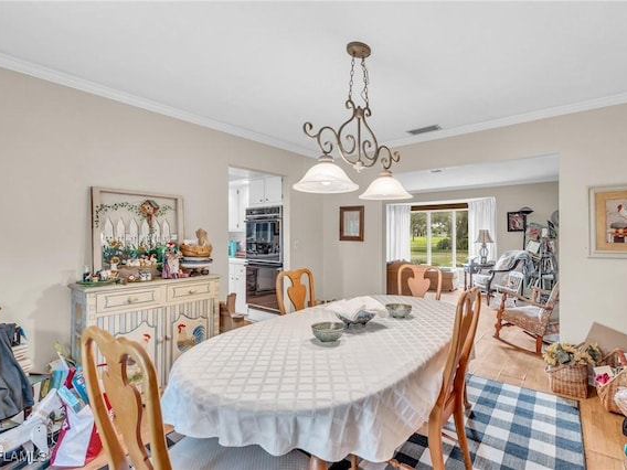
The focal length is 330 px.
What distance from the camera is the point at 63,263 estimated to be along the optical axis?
2460 mm

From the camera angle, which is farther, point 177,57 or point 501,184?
point 501,184

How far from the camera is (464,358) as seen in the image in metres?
1.67

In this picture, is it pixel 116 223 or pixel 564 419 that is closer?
pixel 564 419

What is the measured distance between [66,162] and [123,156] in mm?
392

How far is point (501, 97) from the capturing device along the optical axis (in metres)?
2.69

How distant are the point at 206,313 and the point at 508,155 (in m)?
3.23

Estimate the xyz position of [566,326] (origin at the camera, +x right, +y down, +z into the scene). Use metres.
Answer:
(2.28, 0.82, 2.88)

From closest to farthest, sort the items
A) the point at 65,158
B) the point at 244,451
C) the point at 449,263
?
the point at 244,451, the point at 65,158, the point at 449,263

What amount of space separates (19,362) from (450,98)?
360 centimetres

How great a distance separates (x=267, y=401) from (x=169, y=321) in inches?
73.9

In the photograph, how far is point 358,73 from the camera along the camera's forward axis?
7.58 feet

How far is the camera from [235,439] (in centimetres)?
105

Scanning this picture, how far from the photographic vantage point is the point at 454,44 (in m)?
1.94

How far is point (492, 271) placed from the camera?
6.28 metres

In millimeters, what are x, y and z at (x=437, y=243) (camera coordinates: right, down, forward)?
(3224, 215, 8419)

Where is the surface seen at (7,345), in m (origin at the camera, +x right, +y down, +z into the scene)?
(-1.69, 0.61, 1.87)

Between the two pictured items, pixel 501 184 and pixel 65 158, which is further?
pixel 501 184

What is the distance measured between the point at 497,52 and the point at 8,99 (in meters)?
3.17

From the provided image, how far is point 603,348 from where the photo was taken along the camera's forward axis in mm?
2659

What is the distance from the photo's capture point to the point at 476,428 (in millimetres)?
2126

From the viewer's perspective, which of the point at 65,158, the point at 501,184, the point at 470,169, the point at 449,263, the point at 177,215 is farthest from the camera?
the point at 449,263

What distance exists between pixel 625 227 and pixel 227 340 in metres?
3.17
